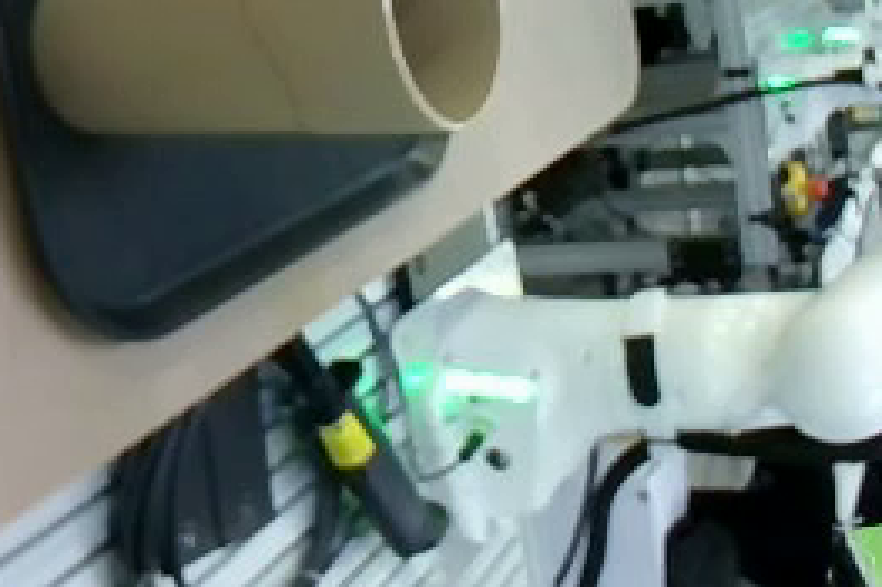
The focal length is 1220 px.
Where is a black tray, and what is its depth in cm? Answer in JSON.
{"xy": [152, 226], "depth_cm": 49.4}
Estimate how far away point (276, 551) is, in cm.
78.9
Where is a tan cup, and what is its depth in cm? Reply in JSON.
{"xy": [330, 15], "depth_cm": 36.0}
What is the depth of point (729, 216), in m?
2.577
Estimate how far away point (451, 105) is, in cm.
40.7
